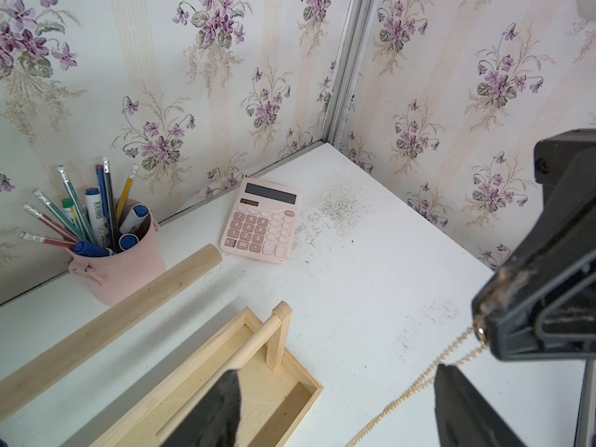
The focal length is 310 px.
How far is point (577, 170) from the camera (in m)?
0.112
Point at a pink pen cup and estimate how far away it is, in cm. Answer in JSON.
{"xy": [117, 275], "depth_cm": 38.2}
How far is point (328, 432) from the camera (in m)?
0.399
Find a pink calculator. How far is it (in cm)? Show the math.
Position in the image: (262, 224)
Edges: (253, 258), (271, 181)
Span in the image = sqrt((271 - 253)^2 + (258 - 181)^2) = 79 px
Actual span: about 14.7 cm
Depth = focal length * actual span / span in the image = 310 * 14.7 / 79 = 57.7 cm
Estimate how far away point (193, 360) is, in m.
0.384
